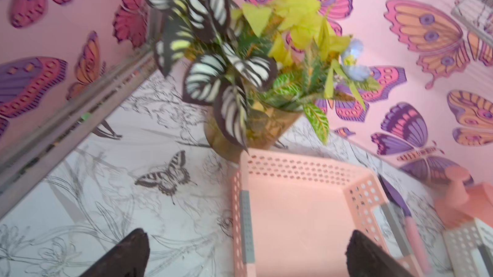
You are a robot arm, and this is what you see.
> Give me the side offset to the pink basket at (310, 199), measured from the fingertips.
12.5 centimeters to the right
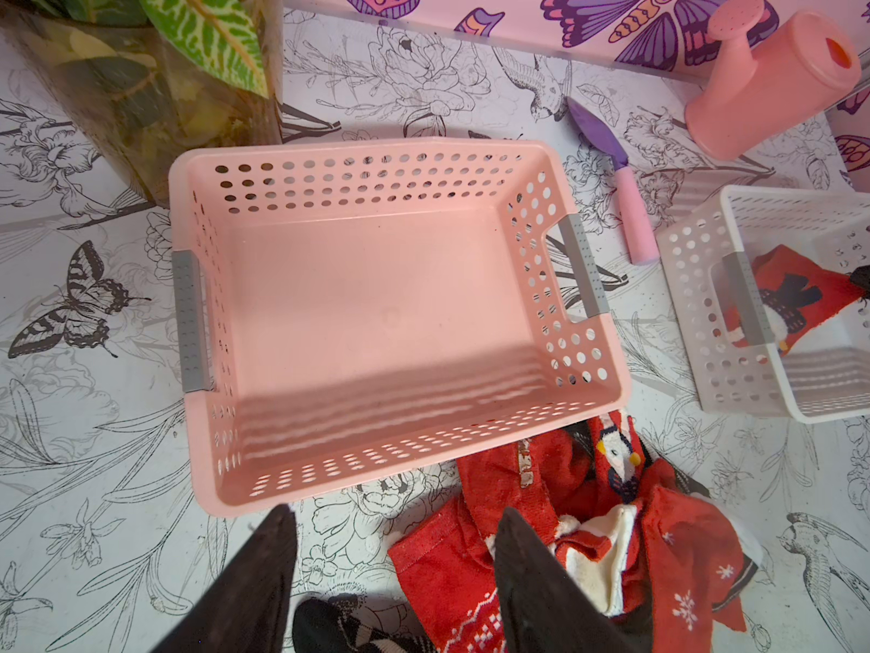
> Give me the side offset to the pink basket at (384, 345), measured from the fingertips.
1.1 centimeters to the left
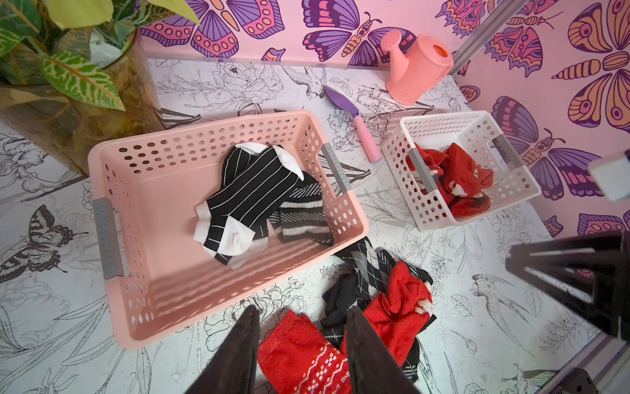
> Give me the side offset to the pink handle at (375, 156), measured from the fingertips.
14.6 centimeters to the right
